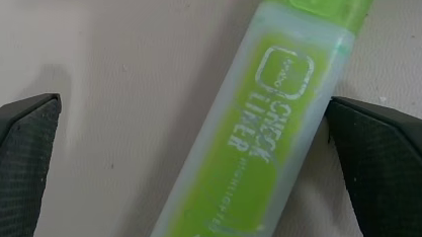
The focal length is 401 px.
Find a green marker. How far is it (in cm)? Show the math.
Location: (279, 110)
Edges: (218, 91), (314, 132)
Size in the image = √((314 - 218)² + (132 - 91)²) = 104 px
Actual size ≈ 2.3 cm
Depth = focal length · actual size / size in the image = 401 · 2.3 / 104 = 8.9 cm
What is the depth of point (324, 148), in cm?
10.1
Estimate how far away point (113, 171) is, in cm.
10.9
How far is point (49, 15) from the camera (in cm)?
13.1
